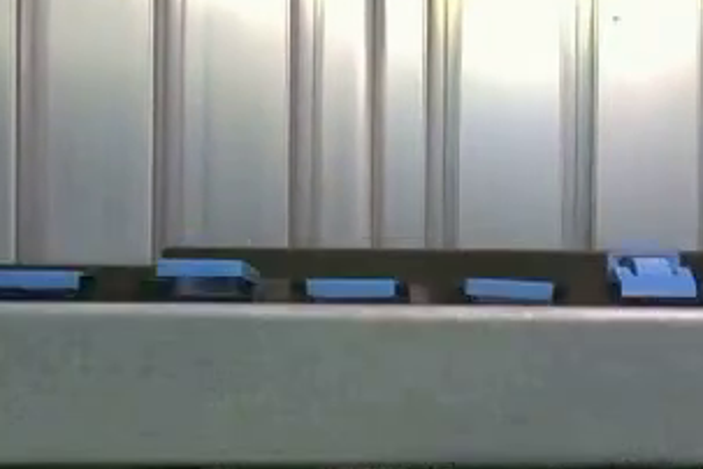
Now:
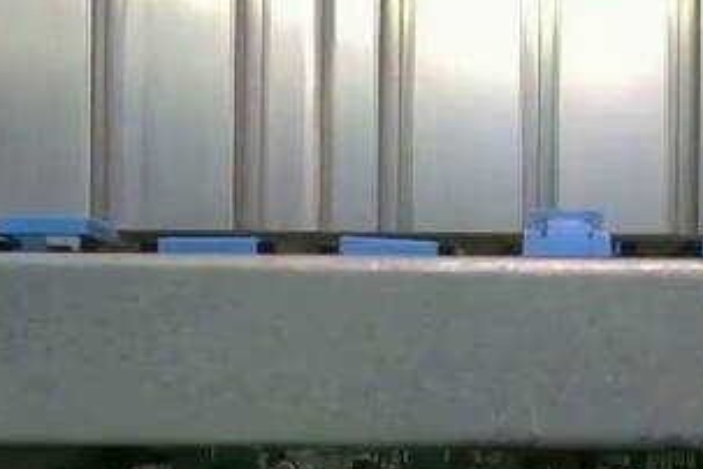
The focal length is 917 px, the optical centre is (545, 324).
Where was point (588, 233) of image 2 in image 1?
[672, 270]
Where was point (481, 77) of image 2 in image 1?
[523, 91]
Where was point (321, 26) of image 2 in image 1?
[372, 53]
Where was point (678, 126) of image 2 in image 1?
out of view
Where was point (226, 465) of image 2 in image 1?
out of view
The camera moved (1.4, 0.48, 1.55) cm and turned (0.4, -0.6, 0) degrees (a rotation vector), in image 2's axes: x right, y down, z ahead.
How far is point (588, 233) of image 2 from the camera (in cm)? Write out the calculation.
Match in image 1: (672, 270)
Lens distortion: small
With the camera's turn undone = (672, 270) rotated by (-0.4, 0.6, 0) degrees = (682, 276)
Parallax in x = 682 − 588 = 94 px
Pixels from centre = 682 − 545 = 137 px
Depth = (focal length × move right − pixels from centre × move ahead) / parallax = (917 × 1.4 − 137 × 1.55) / 94 = (1283.8 − 212.35) / 94 = 1071.45 / 94 = 11.4 cm
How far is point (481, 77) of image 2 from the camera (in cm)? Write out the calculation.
Match in image 1: (523, 91)
Lens distortion: small
With the camera's turn undone = (523, 91) rotated by (-0.4, 0.6, 0) degrees = (533, 98)
Parallax in x = 533 − 481 = 52 px
Pixels from centre = 533 − 545 = -12 px
Depth = (focal length × move right − pixels from centre × move ahead) / parallax = (917 × 1.4 − (-12) × 1.55) / 52 = (1283.8 − (-18.6)) / 52 = 1302.4 / 52 = 25.0 cm
